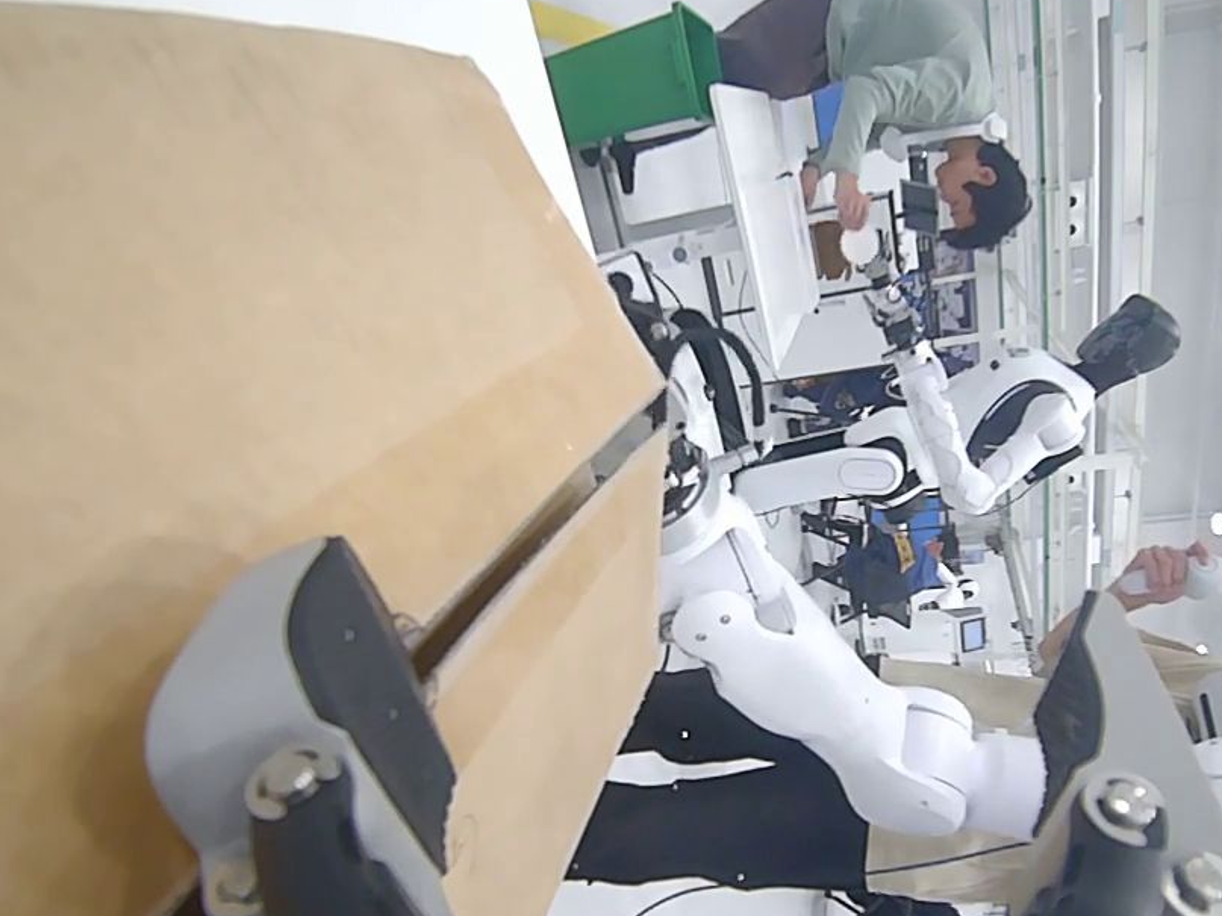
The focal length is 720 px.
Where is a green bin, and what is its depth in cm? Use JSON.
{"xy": [635, 77], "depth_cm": 172.7}
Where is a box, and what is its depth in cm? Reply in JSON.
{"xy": [103, 311], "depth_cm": 10.7}
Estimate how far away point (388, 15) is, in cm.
41.5
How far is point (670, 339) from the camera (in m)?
0.341
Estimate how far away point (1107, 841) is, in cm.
7.4
